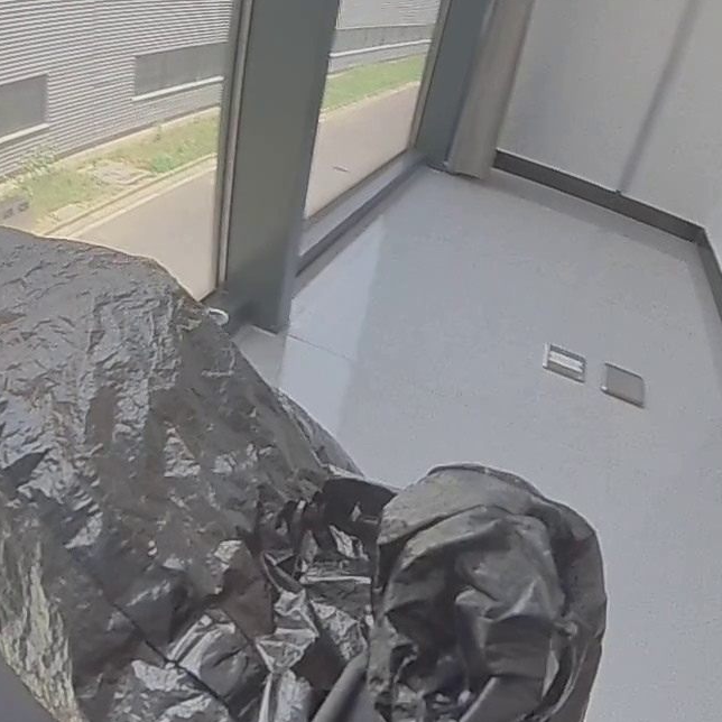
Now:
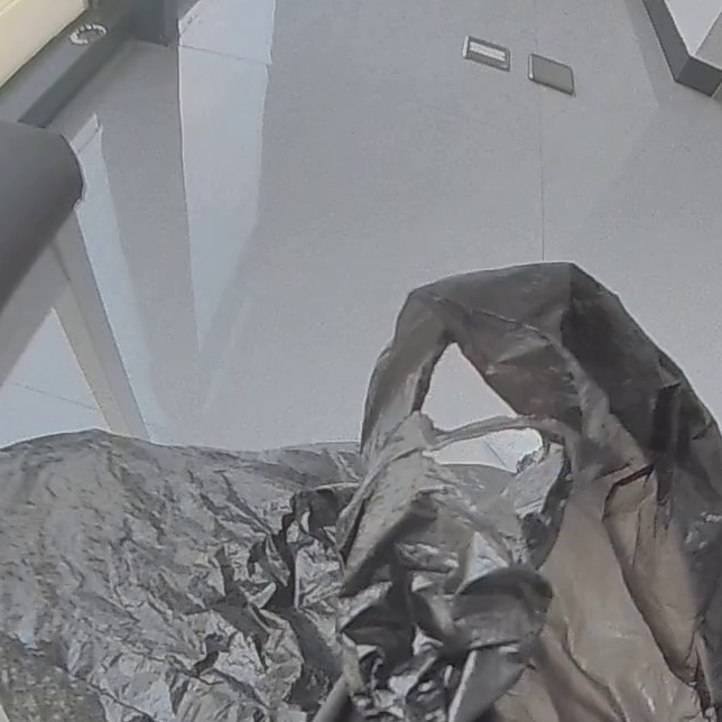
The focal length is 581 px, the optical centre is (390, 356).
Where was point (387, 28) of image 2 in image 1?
[475, 331]
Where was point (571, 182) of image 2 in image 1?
[634, 500]
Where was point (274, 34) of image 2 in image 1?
[374, 330]
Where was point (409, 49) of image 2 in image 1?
[494, 355]
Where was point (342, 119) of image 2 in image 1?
[427, 427]
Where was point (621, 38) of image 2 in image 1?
[691, 338]
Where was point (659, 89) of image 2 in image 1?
out of view
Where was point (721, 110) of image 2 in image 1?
out of view
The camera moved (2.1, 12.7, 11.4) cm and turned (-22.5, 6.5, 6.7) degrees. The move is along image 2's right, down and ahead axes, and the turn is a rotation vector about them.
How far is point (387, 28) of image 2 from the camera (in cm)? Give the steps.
In image 1: (475, 331)
Lens distortion: too large to triangulate
Estimated depth ≈ 129.1 cm
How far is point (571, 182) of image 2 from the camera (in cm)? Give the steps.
In image 1: (634, 500)
Lens distortion: too large to triangulate
Estimated depth ≈ 110.1 cm
